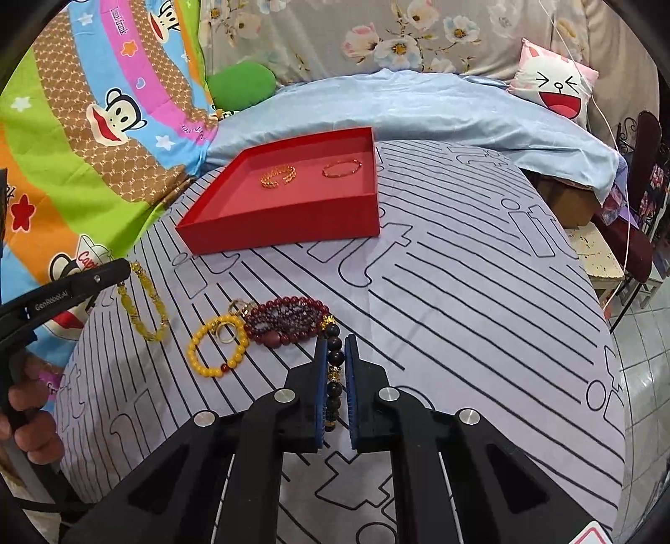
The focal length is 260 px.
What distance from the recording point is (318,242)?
27.2cm

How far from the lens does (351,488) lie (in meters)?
0.12

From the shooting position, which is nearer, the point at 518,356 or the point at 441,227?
the point at 518,356

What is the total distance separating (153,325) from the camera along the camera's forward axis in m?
0.24

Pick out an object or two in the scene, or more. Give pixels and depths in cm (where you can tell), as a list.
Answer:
- red tray (293, 218): 24.8 cm
- bed (461, 318): 18.4 cm
- dark bracelet (335, 379)

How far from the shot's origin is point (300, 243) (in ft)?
0.91

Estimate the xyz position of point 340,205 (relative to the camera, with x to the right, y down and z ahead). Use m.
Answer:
(0.004, -0.071, 0.232)

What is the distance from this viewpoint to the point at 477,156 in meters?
0.36

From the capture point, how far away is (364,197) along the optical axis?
0.735ft

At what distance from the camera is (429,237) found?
0.814 ft

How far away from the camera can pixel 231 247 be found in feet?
0.94

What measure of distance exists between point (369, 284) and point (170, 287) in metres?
0.24

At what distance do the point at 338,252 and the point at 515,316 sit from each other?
17.6cm

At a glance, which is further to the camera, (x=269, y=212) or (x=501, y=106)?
(x=501, y=106)

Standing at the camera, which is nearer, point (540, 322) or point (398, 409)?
point (398, 409)

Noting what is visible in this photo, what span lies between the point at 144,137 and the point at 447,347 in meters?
0.76

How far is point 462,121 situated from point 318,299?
0.51 meters

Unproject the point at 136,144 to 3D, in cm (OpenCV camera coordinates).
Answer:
(-49.5, -34.2, 43.2)
